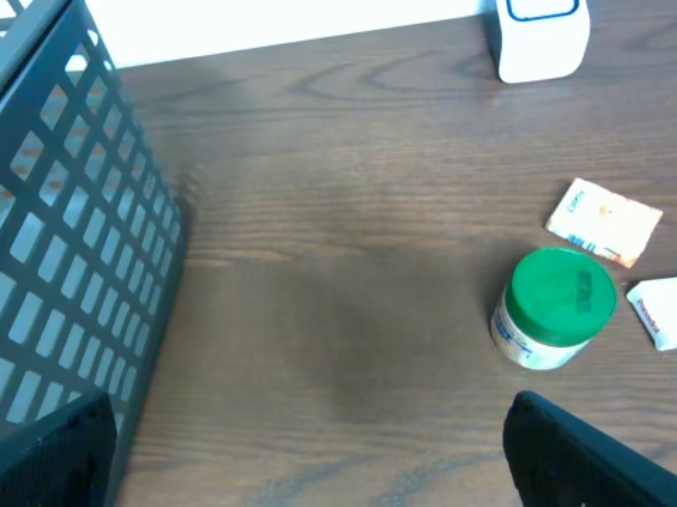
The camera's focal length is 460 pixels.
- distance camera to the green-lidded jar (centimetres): 30
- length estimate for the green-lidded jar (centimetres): 10
